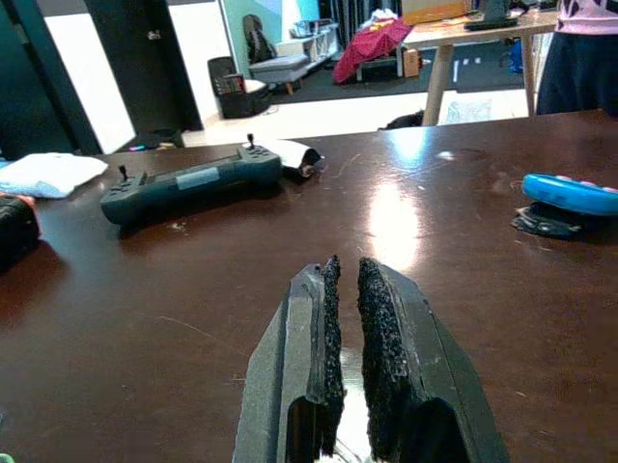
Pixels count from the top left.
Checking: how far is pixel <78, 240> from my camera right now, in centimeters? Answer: I'd say 42.7 centimeters.
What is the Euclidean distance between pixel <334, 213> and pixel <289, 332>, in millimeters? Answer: approx 313 millimeters
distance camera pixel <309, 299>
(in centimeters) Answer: Roughly 8.8 centimeters.
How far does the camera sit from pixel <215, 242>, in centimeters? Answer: Approximately 37.7 centimeters.
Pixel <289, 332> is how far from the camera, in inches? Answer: Estimated at 3.1 inches.
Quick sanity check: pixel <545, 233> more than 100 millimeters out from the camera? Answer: Yep
